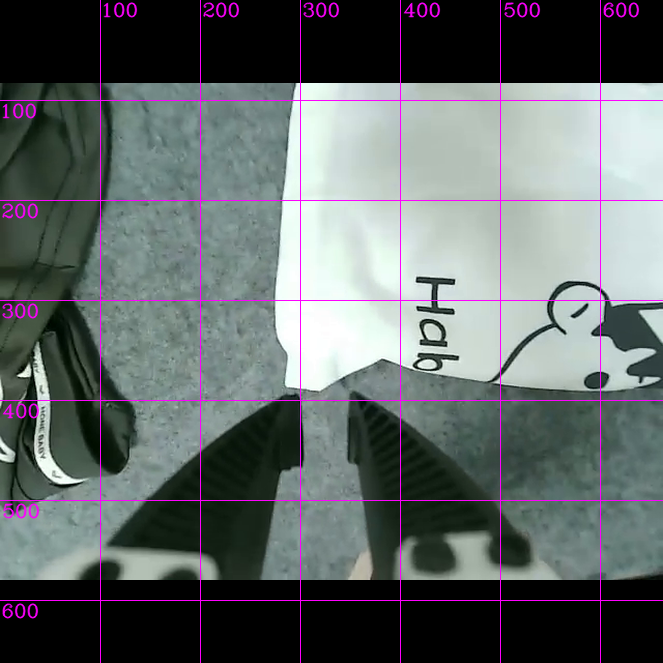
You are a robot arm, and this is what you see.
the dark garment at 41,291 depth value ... 0.22 m
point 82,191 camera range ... 0.22 m
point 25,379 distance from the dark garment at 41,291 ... 0.05 m
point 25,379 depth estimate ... 0.23 m
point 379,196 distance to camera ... 0.22 m
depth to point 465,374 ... 0.23 m
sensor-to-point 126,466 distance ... 0.26 m
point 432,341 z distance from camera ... 0.23 m
